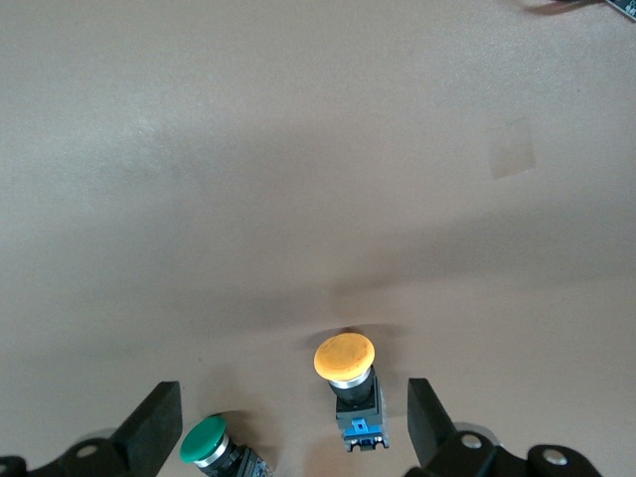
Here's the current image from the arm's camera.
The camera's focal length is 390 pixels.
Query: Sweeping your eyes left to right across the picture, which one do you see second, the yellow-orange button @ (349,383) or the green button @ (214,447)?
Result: the yellow-orange button
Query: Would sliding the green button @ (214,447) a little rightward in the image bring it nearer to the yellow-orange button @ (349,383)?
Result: yes
